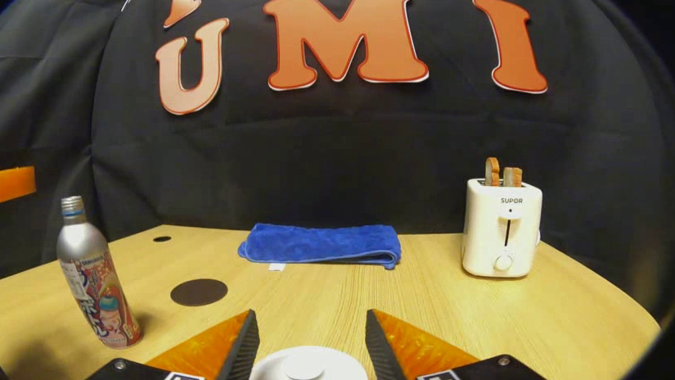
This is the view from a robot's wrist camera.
1. What's the distance to the folded blue towel at (318, 243) from the camera position? Answer in inches.
20.5 inches
2. What's the distance to the dark round coaster at (200, 291) from the camera position? Answer in inches.
13.9 inches
3. What's the distance to the white toaster at (502, 227) from the camera position? Answer in inches.
12.8 inches
4. What's the distance to point (362, 46) from the camera position? Answer in inches.
19.9 inches
5. What's the distance to point (258, 312) from the camera position? Answer in inches.
12.2 inches
6. What's the distance to point (200, 38) from the camera position? Answer in inches.
22.4 inches
7. What depth does the camera see point (368, 192) at? Answer in inches.
22.9 inches
